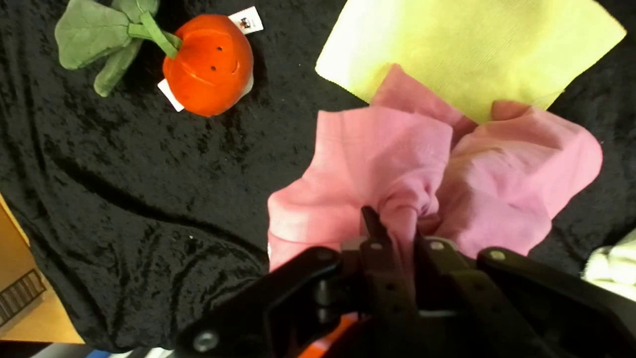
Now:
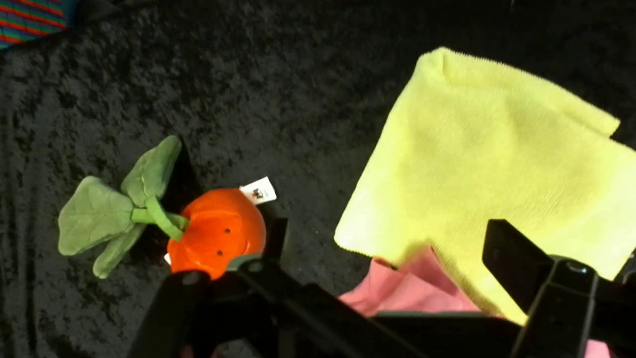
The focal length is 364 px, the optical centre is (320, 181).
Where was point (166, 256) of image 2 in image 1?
[159, 83]
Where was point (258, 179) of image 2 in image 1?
[246, 8]
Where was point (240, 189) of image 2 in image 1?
[229, 17]
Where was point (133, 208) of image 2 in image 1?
[128, 22]
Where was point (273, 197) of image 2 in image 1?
[260, 27]
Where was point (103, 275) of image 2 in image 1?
[104, 93]
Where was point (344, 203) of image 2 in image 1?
[325, 36]
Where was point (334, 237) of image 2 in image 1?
[315, 69]
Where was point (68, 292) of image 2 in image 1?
[68, 118]
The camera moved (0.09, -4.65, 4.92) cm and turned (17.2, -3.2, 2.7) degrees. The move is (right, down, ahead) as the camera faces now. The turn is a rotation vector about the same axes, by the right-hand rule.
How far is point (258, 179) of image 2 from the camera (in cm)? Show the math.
Match in image 1: (246, 8)
Lens distortion: small
With the camera's turn undone = (246, 8) rotated by (-17.2, 3.2, -2.7) degrees = (268, 132)
Disparity in y = 132 - 179 = -47 px
Pixels from centre = 132 - 181 = -49 px
Depth = (focal length * move down - pixels from centre * move ahead) / disparity = (364 * (-4.65) - (-49) * 4.92) / (-47) = (-1692.6 - (-241.08)) / (-47) = -1451.52 / (-47) = 30.9 cm
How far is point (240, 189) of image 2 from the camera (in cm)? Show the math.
Match in image 1: (229, 17)
Lens distortion: small
With the camera's turn undone = (229, 17) rotated by (-17.2, 3.2, -2.7) degrees = (252, 141)
Disparity in y = 141 - 189 = -48 px
Pixels from centre = 141 - 181 = -40 px
Depth = (focal length * move down - pixels from centre * move ahead) / disparity = (364 * (-4.65) - (-40) * 4.92) / (-48) = (-1692.6 - (-196.8)) / (-48) = -1495.8 / (-48) = 31.2 cm
